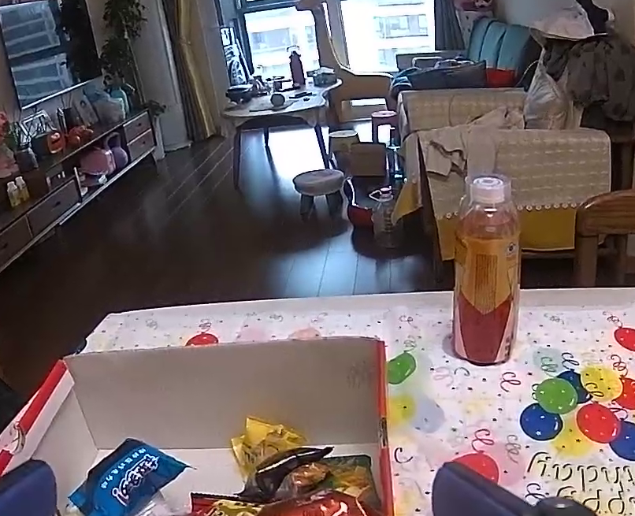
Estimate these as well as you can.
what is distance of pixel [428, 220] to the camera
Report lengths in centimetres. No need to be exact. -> approximately 219 centimetres
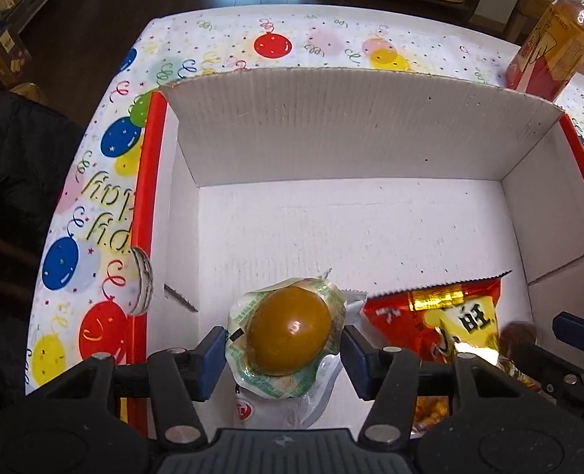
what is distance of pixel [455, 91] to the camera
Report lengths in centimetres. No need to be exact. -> approximately 18 centimetres
